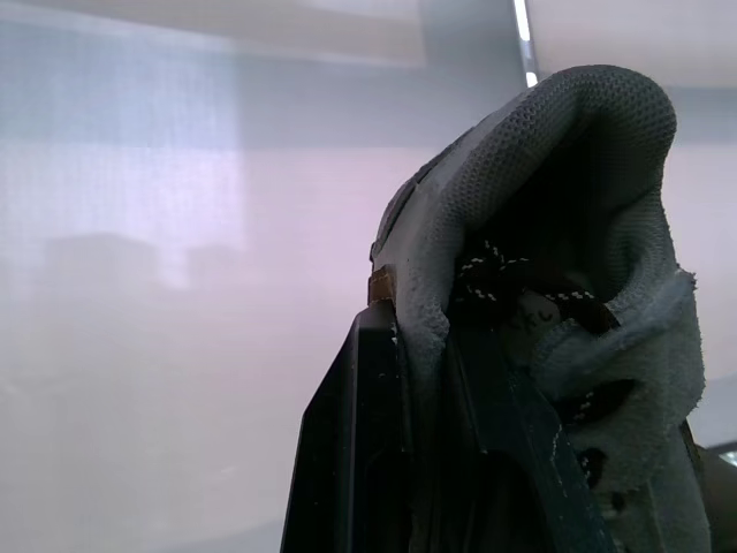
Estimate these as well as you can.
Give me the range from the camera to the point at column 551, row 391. Its depth is about 76 mm.
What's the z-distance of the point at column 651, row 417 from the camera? Its depth is about 74 mm.
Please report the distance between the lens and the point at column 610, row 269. I'd estimate 83 mm.
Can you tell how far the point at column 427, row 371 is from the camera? About 72 mm.
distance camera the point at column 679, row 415 The camera is 75 mm from the point at column 679, row 415.
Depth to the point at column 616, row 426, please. The point at column 616, row 426 sits about 75 mm away.
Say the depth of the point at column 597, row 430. I'd estimate 76 mm.
